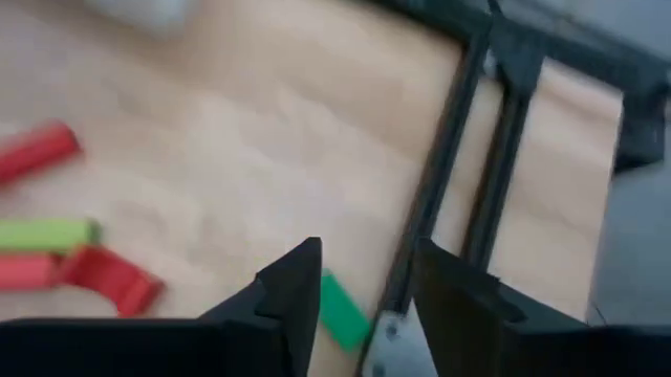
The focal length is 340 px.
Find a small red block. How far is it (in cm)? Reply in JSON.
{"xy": [28, 271], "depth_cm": 24.7}
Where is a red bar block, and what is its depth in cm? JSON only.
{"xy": [96, 270], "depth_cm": 25.0}
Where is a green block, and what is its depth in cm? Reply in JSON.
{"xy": [343, 318], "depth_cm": 27.1}
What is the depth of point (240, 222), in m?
0.29
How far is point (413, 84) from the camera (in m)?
0.34
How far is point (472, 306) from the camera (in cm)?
6.8
